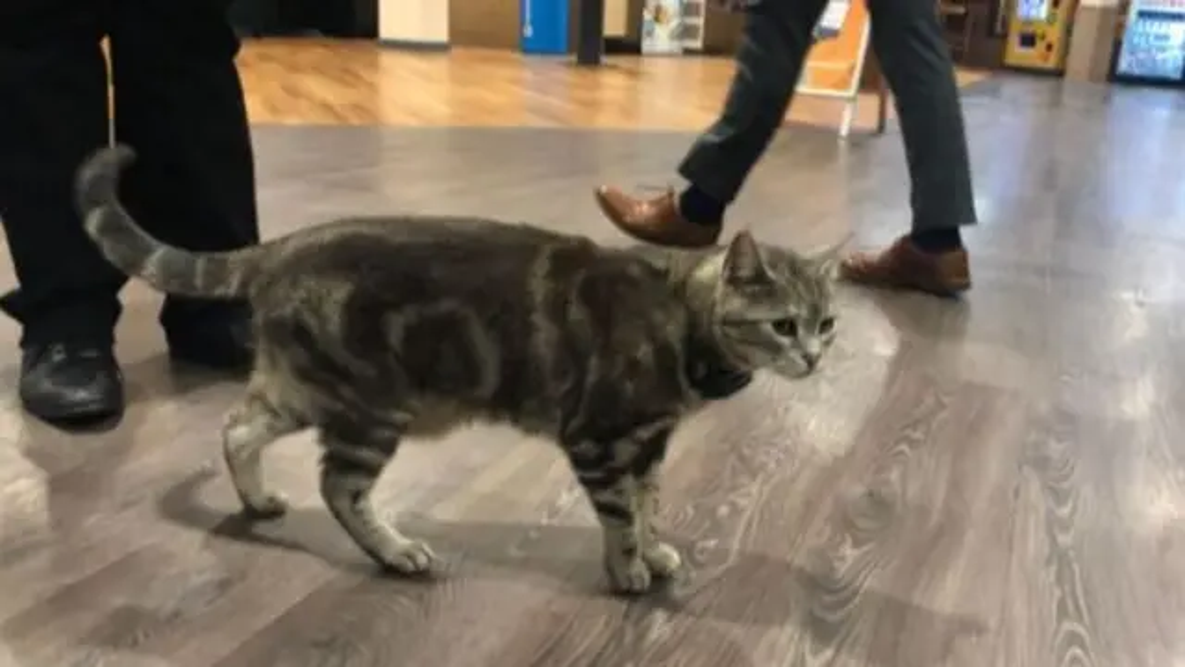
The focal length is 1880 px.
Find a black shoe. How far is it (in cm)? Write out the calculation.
Pixel: (71, 382)
Edge pixels: (21, 373), (123, 393)
Apparent size = √((123 - 21)² + (393 - 373)²) = 104 px
True size ≈ 12.5 cm
Distance = focal length · true size / apparent size = 1880 · 12.5 / 104 = 226.0 cm
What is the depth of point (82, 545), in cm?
196.7
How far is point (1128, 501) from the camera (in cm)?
221.3
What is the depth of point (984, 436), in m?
2.40
